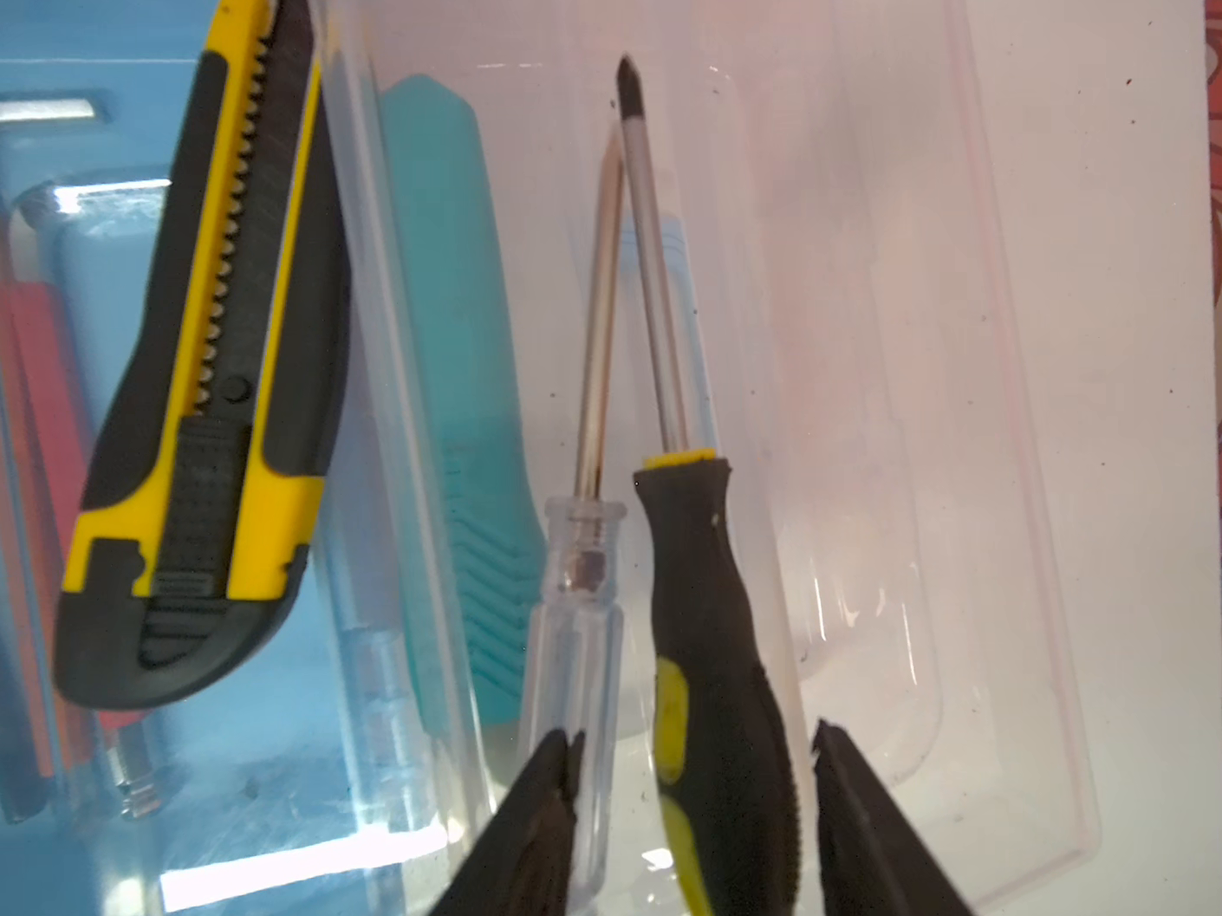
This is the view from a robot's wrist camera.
**Measuring horizontal pixel position from the image's left edge, is the large screwdriver at (x=720, y=737) nearer to that edge than the yellow-and-black utility knife at (x=217, y=433)?**
no

**If you stood in front of the camera looking at it, would the yellow-and-black utility knife at (x=217, y=433) be on your left?**
no

